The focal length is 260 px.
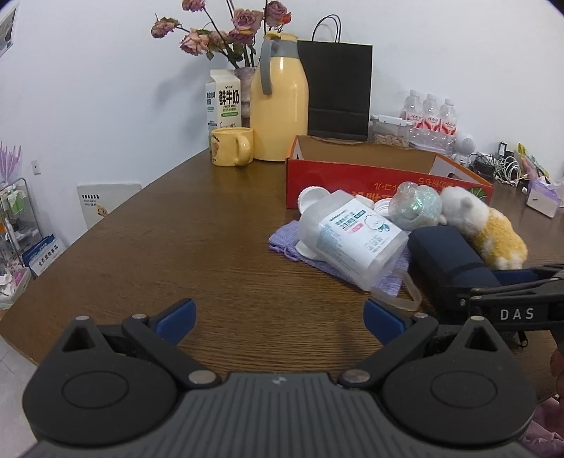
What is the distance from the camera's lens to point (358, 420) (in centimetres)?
4.4

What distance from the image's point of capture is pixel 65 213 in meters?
1.069

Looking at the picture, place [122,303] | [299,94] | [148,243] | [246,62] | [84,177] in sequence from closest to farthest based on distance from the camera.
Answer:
[122,303]
[148,243]
[299,94]
[246,62]
[84,177]

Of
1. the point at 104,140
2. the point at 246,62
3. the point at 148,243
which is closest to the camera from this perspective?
the point at 148,243

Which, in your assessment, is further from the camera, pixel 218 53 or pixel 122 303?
pixel 218 53

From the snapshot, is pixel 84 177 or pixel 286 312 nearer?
pixel 286 312

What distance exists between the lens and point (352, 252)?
202mm

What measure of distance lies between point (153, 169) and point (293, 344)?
94.5 cm

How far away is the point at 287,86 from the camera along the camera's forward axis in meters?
0.510

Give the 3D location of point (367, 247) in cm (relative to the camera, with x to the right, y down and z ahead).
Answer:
(6.8, 0.9, 20.0)

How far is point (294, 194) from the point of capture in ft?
1.147

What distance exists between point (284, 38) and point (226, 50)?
20.9 cm

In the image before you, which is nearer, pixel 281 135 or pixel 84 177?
pixel 281 135

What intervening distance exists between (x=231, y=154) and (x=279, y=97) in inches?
6.51

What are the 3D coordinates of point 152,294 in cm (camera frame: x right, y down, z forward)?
(-11.3, 5.2, 20.9)

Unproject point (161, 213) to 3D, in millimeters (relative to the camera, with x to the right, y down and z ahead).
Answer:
(-171, -32, 351)

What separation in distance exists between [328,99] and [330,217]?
0.550 metres

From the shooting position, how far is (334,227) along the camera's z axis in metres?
0.214

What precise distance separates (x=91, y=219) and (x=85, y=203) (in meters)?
0.086

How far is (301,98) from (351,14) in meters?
0.406

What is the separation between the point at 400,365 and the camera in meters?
0.066

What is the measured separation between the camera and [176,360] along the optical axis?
0.066 m

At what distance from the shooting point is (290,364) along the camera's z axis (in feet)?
0.518
